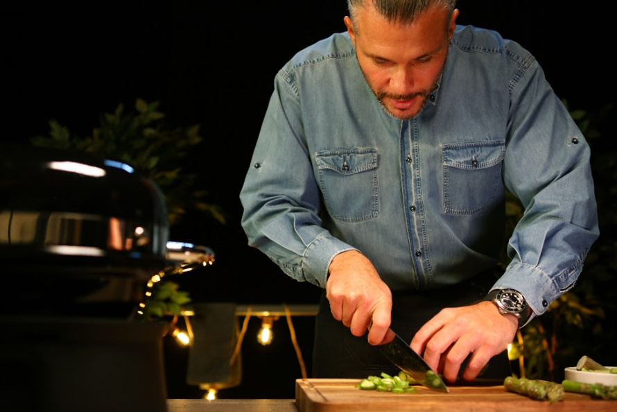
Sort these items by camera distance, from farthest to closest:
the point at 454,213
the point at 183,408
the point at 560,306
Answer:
1. the point at 560,306
2. the point at 454,213
3. the point at 183,408

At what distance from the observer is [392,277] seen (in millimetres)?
1812

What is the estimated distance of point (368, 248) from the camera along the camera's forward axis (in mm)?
1822

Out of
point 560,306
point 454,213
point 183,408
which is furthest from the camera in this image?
point 560,306

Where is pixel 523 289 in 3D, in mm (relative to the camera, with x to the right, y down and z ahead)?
(458, 178, 1506)

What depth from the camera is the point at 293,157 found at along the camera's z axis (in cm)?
183

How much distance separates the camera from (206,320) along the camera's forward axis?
3438 mm

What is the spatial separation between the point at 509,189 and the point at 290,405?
85 cm

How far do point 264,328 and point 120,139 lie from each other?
121cm

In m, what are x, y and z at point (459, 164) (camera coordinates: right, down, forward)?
(0.38, -0.10, 1.77)

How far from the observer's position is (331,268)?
1.57 m

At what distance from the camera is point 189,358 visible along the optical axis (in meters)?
3.41

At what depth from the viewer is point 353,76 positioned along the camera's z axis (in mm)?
1873

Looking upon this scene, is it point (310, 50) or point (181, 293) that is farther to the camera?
point (181, 293)

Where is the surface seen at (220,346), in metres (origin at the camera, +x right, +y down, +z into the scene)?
(-0.42, 0.67, 3.38)

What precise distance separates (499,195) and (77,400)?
4.77 feet

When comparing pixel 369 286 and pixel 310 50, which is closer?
pixel 369 286

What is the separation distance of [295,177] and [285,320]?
7.10ft

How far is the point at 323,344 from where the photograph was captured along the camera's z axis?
6.07ft

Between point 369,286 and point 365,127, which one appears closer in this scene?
point 369,286

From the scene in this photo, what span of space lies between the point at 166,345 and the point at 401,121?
8.31ft

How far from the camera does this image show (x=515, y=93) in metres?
1.79

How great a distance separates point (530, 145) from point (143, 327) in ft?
4.44
